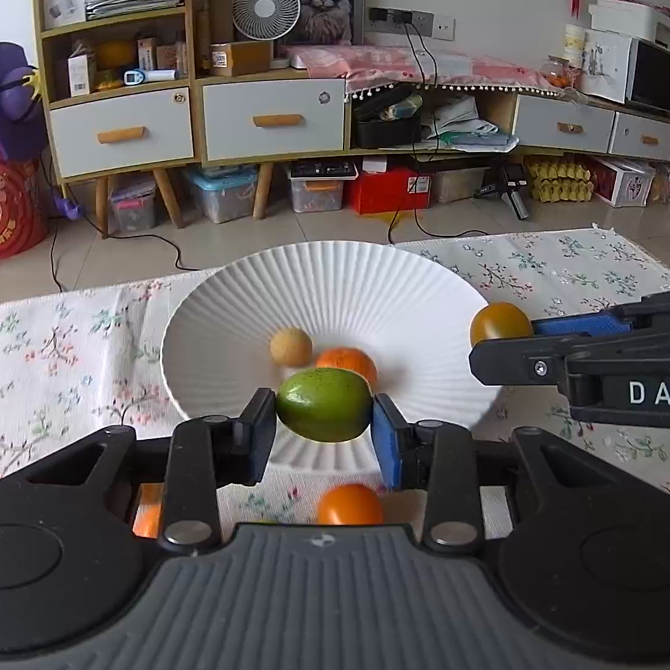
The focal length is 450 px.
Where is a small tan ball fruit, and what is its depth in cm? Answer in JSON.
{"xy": [289, 346], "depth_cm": 28.3}
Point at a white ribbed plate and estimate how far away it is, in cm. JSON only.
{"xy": [396, 276], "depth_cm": 33.5}
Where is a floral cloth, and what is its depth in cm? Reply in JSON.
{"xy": [32, 367], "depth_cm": 29.3}
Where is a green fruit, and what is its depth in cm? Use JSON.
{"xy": [326, 404], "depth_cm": 14.4}
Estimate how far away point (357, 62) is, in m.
1.048
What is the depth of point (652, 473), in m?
0.216
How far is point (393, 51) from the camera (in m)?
1.107
